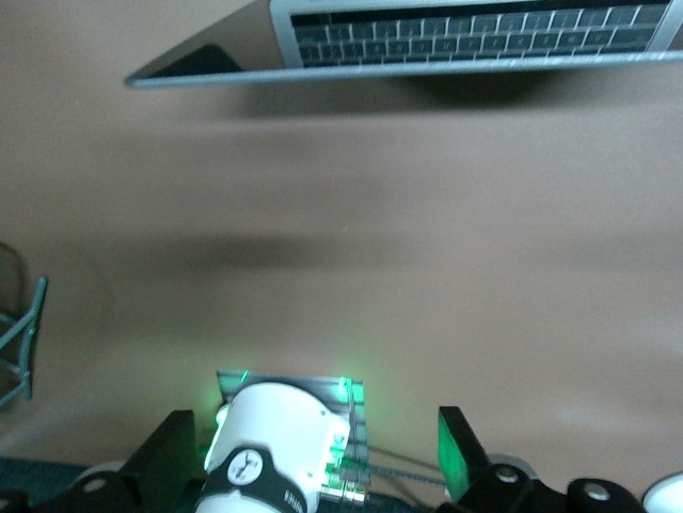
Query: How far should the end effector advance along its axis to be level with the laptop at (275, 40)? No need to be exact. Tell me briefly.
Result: 0.19 meters or so.
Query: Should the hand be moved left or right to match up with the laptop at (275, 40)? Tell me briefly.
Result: Should be left.
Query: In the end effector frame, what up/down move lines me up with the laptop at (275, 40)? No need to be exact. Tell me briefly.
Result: Around 0.22 meters up, I think.
